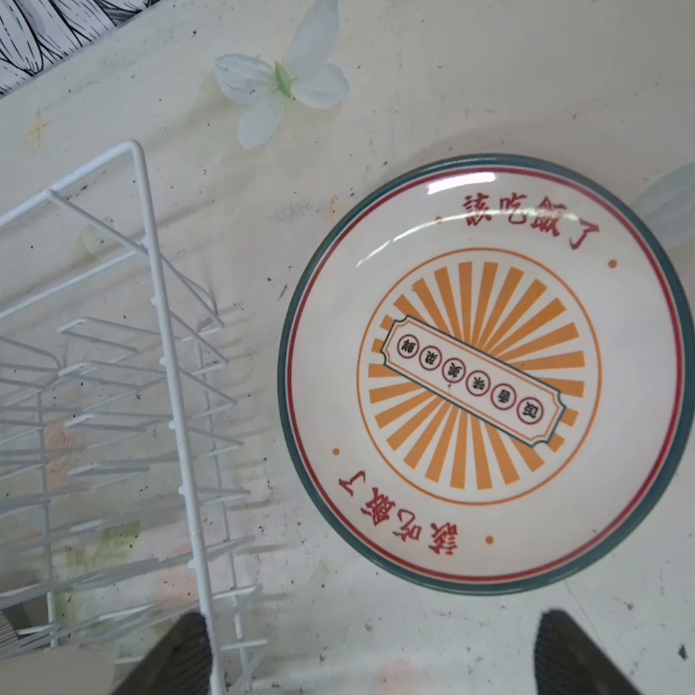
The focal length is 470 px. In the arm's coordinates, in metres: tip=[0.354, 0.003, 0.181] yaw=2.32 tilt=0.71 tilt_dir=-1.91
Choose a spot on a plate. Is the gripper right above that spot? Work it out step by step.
Plate: at (487, 358)
Going straight down, the gripper lands at: (479, 521)
Gap right in the picture ≈ 0.006 m
Gap up in the picture ≈ 0.076 m
Picture right, in the arm's axes = (cos(yaw), sin(yaw)) = (cos(2.32), sin(2.32)) = (-0.681, 0.732)
Picture up, in the arm's axes = (-sin(yaw), cos(yaw)) = (-0.732, -0.681)
Move = gap right × picture right + gap up × picture up = 0.006 × (-0.681, 0.732) + 0.076 × (-0.732, -0.681) = (-0.060, -0.047) m
New position = tip + move = (0.354, 0.003) + (-0.060, -0.047) = (0.294, -0.044) m
Distance to move = √((-0.060)² + (-0.047)²) = 0.076 m
Lined up (within 0.02 m)? 0.076 ≥ 0.02, so no
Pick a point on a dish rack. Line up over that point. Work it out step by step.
Dish rack: at (68, 511)
Going straight down, the gripper lands at: (479, 521)
Gap right in the picture ≈ -0.305 m
Gap up in the picture ≈ -0.010 m, ignoring height (the point only appears above the landing spot because of the viewpoint)
Picture right, in the arm's axes = (cos(yaw), sin(yaw)) = (cos(2.32), sin(2.32)) = (-0.681, 0.732)
Picture up, in the arm's axes = (-sin(yaw), cos(yaw)) = (-0.732, -0.681)
Move = gap right × picture right + gap up × picture up = -0.305 × (-0.681, 0.732) + (-0.010) × (-0.732, -0.681) = (0.215, -0.216) m
New position = tip + move = (0.354, 0.003) + (0.215, -0.216) = (0.569, -0.213) m
Distance to move = √(0.215² + (-0.216)²) = 0.305 m
Lined up before the move (within 0.02 m)? 0.305 ≥ 0.02, so no
